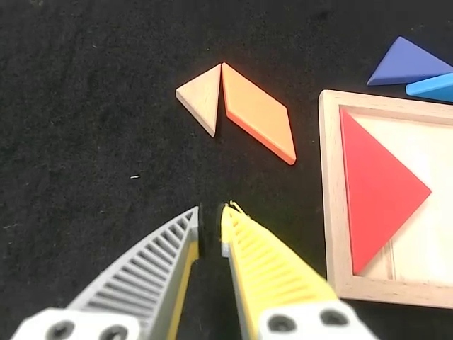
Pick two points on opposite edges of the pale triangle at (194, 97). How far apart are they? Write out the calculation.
Actual span ≈ 2.5 cm
Edge pixels: (176, 96), (217, 100)
Span in the image = √((217 − 176)² + (100 − 96)²) = 41 px
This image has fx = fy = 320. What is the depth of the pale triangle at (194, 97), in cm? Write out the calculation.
Depth = focal length × actual span ÷ span in the image = 320 × 2.5 ÷ 41 = 19.5 cm
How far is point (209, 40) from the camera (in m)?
0.213
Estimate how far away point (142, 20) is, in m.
0.213
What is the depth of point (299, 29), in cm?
22.4
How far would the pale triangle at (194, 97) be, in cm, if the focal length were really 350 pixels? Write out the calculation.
Depth = focal length × actual span ÷ span in the image = 350 × 2.5 ÷ 41 = 21.3 cm
